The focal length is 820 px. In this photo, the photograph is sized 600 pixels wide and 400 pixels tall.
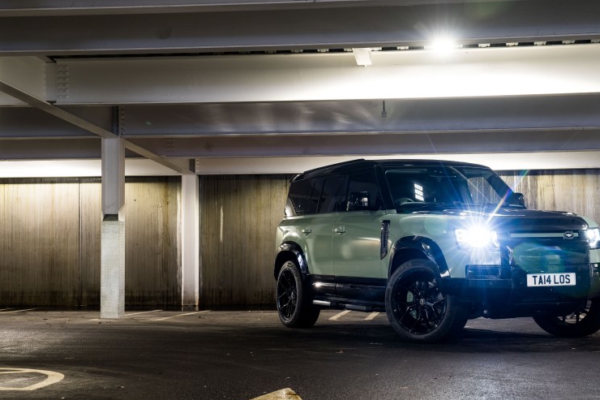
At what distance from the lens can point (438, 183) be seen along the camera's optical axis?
10275 millimetres

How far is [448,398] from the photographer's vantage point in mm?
5825

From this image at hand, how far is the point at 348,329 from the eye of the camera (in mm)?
11989

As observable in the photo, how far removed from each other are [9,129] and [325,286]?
9799mm

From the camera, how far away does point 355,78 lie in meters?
14.3

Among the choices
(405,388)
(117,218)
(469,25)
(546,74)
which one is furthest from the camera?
(117,218)

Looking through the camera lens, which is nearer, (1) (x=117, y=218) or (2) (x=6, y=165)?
(1) (x=117, y=218)

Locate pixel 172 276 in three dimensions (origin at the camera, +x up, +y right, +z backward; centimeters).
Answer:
(-217, -364, -2361)

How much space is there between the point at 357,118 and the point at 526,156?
6973 mm

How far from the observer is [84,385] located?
670 centimetres

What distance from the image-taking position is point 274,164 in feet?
74.9

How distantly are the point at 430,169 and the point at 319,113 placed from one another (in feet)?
21.8

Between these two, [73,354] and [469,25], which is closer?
[73,354]

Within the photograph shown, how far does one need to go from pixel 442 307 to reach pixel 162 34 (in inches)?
215

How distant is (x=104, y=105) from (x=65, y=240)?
9.00 metres

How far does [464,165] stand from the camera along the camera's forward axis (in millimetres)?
10728

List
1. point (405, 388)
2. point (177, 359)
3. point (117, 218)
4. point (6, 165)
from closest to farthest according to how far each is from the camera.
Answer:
point (405, 388) < point (177, 359) < point (117, 218) < point (6, 165)

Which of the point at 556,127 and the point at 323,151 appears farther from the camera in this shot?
the point at 323,151

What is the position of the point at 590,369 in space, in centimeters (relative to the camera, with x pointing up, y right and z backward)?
(-148, 255, -722)

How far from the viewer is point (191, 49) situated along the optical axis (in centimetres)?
1144

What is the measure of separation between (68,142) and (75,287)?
4812mm

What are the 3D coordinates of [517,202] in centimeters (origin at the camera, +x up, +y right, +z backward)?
(-3, 274, -1034)

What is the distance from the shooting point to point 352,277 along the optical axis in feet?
33.8
